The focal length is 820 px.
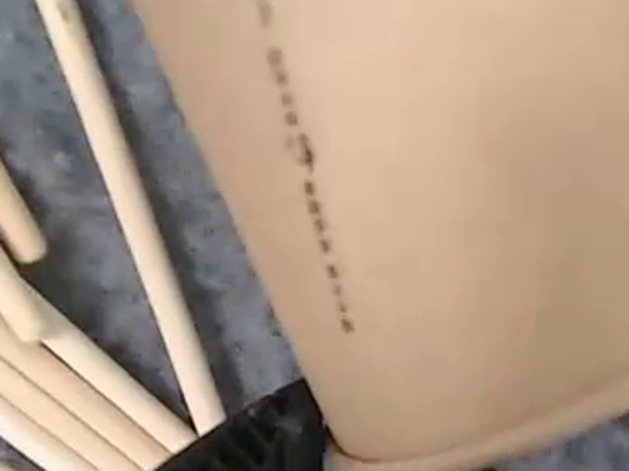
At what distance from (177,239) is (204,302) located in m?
0.01

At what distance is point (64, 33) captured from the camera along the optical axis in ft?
0.49

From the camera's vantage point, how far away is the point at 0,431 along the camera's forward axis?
162 millimetres

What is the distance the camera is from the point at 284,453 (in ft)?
0.38

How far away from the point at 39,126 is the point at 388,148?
0.295 feet

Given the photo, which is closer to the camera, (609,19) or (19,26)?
(609,19)

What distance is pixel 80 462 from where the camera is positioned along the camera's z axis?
0.17 metres

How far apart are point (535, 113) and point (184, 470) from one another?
63mm

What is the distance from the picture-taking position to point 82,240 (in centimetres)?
16.3

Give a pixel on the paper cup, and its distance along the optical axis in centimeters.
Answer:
[471,150], 8.8 centimeters

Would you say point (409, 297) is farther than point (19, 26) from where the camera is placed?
No

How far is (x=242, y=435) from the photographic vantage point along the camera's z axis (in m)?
0.12

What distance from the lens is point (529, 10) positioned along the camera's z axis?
3.59 inches

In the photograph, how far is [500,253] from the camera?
0.09 metres

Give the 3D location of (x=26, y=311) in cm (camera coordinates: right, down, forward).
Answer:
(-5.4, 1.4, 15.8)

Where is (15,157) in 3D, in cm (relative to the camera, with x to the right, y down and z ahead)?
(-5.5, -1.4, 15.7)

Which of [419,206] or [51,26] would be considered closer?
[419,206]
